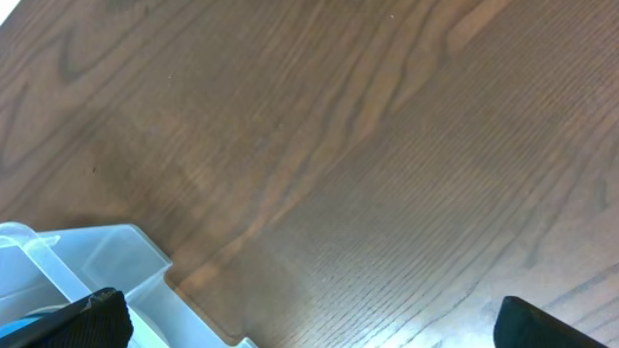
Q1. Report the point-to-point distance between the surface at <594, 239> and the surface at <413, 243>. Use centimeters.
A1. 15 centimeters

Q2. Please tell me the depth of the surface at <316, 231> as seen from the camera. Use centimeters.
A2. 36 centimeters

Q3. Less than 56 centimeters between the lens and the surface at <425, 139>?
A3. yes

Q4. What's the distance to the surface at <594, 239> from the camera position (centimeters)?
A4. 32 centimeters

Q5. Would you say the surface at <15, 143> is behind the surface at <413, 243>, depth-wise, from the camera's view?
A5. yes

Q6. What distance is the surface at <297, 7> from the camera at (centimeters)?
A6. 35 centimeters

Q7. From the viewpoint of this shot, is the surface at <327, 257> under 76 centimeters away?
A7. yes

